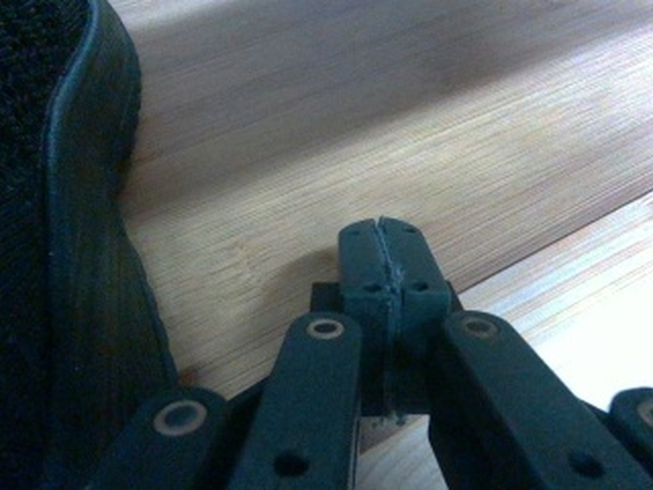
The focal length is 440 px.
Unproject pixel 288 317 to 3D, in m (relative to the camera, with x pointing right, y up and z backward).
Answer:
(-0.009, -0.018, -0.108)

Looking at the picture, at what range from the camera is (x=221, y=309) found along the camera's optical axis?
0.359 feet

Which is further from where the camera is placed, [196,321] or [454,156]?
[454,156]

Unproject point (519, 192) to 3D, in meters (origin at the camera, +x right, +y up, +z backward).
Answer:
(0.055, 0.015, -0.124)

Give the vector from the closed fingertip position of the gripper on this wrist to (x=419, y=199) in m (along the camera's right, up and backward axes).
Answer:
(0.014, 0.019, -0.012)

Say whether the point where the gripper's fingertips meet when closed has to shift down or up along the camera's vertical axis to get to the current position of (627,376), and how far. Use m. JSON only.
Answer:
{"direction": "down", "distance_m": 0.024}

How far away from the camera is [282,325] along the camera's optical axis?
107 mm

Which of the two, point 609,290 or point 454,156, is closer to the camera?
point 609,290

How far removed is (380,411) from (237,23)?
0.15 m

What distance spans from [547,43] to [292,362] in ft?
0.51

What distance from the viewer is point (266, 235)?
120mm

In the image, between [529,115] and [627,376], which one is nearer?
[627,376]

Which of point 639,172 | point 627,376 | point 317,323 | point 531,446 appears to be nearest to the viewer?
point 531,446

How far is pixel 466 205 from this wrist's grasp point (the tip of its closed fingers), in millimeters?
34

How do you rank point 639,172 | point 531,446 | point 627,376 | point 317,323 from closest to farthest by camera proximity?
point 531,446
point 317,323
point 627,376
point 639,172

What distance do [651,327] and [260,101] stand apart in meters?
0.13

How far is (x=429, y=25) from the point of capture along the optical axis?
0.17m

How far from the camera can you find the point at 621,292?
0.356 feet

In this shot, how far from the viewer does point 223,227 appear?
0.398 feet

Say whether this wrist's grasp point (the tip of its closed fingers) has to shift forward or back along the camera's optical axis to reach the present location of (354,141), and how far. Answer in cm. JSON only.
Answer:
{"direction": "forward", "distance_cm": 2.3}

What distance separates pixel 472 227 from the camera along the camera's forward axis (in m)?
0.12

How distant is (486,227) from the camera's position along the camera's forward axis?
0.390ft

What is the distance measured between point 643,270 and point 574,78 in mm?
73

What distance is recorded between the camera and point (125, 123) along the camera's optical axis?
0.14 metres

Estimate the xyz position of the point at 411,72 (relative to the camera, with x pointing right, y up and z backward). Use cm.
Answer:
(2.9, 5.9, -15.1)

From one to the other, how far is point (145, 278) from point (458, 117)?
0.342 feet

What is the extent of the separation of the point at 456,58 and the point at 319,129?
0.191ft
